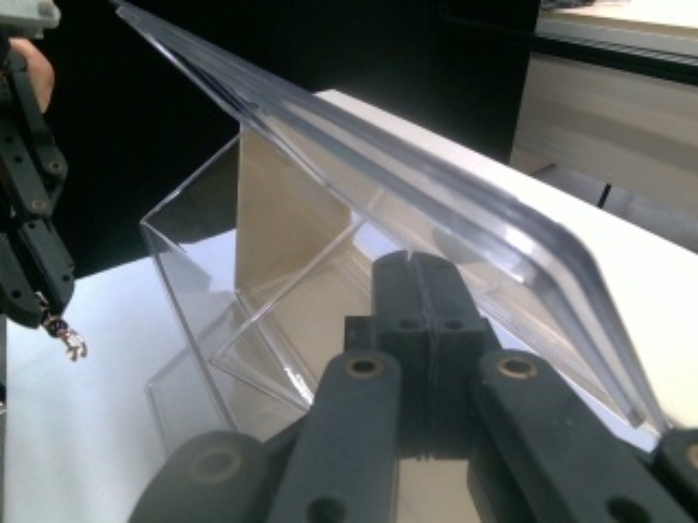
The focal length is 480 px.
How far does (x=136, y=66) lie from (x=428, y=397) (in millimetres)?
1164

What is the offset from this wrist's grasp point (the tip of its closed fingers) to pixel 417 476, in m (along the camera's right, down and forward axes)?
(0.018, 0.092, 0.103)

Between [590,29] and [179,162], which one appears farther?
[590,29]

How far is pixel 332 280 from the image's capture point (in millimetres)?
335

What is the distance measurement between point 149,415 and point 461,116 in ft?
4.089

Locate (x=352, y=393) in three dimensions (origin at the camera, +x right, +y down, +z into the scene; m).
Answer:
(0.001, 0.018, 0.065)

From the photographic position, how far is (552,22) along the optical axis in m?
1.513

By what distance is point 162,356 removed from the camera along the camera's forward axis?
47.5cm

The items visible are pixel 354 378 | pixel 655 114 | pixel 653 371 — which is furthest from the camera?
pixel 655 114

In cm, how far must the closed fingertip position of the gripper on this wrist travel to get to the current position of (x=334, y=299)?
21.1

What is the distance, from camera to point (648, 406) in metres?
0.077

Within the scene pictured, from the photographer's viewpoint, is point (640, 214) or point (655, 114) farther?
point (640, 214)

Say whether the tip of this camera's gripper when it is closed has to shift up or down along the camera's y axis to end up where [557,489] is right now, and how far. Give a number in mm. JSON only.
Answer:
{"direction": "down", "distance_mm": 17}

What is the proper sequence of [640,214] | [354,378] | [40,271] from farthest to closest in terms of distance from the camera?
[640,214], [40,271], [354,378]

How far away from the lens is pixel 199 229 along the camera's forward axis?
30.8 centimetres

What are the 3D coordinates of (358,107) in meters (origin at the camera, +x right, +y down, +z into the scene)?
(0.006, -0.090, 0.279)

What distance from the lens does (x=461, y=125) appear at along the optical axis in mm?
1423

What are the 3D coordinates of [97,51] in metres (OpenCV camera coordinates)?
(-0.521, -0.436, 0.997)

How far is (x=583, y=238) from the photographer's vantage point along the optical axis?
0.501ft

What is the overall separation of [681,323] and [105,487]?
15.66 inches

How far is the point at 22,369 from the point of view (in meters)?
0.477

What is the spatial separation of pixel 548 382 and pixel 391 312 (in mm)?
29

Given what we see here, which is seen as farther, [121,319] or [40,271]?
[121,319]

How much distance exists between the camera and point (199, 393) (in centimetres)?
43.3

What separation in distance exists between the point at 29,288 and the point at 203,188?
121 millimetres

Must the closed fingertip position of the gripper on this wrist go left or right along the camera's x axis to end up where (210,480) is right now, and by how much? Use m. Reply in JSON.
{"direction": "left", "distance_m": 0.029}

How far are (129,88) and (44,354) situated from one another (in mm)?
763
